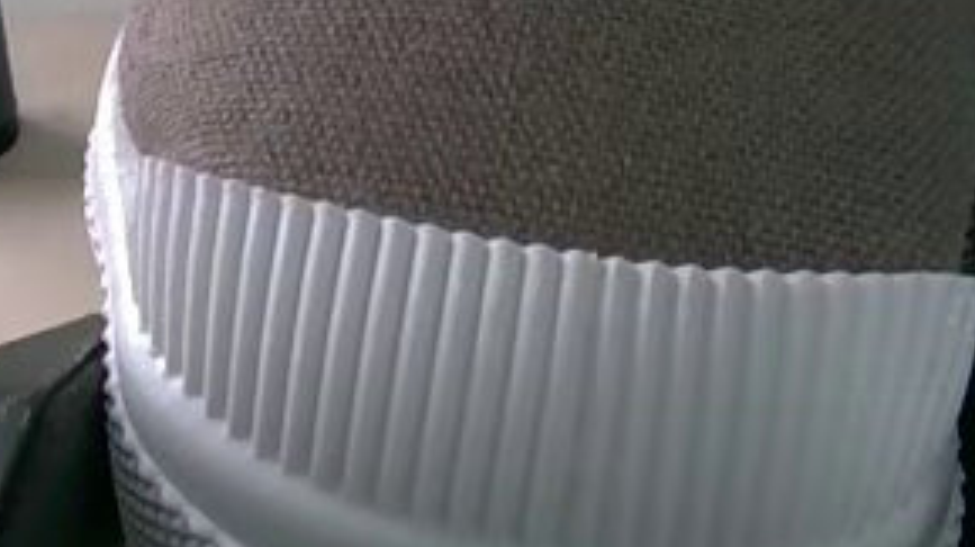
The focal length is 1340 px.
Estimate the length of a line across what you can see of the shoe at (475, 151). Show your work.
Real size ≈ 5.3 cm
Edge pixels: (101, 112), (973, 203)
Size in pixels = √((973 − 101)² + (203 − 112)²) = 877 px
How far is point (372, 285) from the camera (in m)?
0.067
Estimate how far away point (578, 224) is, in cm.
6.7
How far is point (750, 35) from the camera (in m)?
0.072
